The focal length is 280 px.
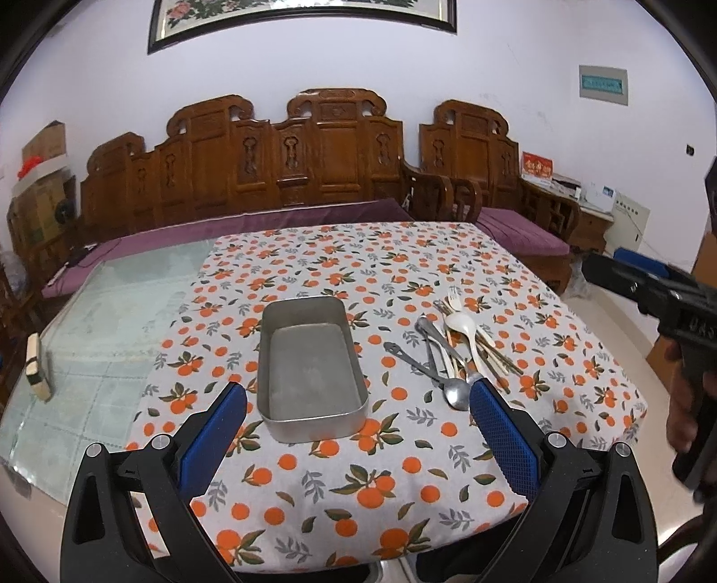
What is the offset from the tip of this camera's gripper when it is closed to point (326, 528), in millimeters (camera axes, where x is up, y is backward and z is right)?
(-186, -75, -31)

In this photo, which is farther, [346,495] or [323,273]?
[323,273]

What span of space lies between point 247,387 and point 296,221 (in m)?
0.951

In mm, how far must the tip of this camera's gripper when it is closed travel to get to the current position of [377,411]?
219

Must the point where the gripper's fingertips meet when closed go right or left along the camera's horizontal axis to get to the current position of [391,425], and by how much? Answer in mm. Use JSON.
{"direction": "right", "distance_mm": 41}

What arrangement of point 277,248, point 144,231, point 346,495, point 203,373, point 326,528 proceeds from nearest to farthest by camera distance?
1. point 326,528
2. point 346,495
3. point 203,373
4. point 277,248
5. point 144,231

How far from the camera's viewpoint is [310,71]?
1.049 meters

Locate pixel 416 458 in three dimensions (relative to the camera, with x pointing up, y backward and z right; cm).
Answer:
(-17.3, -27.3, 6.6)

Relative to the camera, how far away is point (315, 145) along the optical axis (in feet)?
4.096

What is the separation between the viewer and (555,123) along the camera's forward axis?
4.141 ft

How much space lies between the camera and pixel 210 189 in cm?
123.1

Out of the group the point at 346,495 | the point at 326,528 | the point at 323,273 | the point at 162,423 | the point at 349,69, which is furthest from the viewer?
the point at 349,69

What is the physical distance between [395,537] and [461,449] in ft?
0.424

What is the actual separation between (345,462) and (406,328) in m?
0.244

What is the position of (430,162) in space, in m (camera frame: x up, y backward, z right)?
(0.805, -1.372, 0.410)

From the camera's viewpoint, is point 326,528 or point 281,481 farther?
point 281,481

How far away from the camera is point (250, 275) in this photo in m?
0.578

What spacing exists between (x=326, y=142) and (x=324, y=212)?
1.344 ft

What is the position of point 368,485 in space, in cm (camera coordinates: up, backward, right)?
(-19.0, -24.7, 1.1)

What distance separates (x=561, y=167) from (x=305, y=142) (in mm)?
1797

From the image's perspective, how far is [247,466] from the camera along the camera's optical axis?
0.254m

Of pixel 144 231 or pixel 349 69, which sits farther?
pixel 144 231

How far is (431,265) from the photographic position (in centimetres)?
62.4

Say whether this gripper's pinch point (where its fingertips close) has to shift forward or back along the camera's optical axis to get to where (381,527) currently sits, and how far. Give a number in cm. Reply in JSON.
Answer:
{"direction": "forward", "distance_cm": 7.7}

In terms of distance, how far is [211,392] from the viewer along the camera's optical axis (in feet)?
1.094

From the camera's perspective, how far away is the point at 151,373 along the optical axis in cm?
34.2

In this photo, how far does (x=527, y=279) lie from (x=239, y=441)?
68.9 cm
